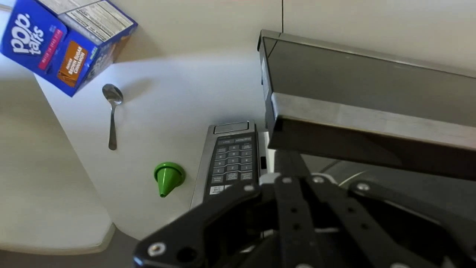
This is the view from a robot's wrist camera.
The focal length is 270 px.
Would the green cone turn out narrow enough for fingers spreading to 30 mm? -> Nope
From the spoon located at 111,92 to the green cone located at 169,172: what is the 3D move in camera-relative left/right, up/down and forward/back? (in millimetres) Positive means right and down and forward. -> +84, +162, +90
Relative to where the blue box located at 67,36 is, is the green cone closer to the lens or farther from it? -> farther
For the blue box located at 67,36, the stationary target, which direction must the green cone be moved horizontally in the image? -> left
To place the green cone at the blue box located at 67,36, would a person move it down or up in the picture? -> up
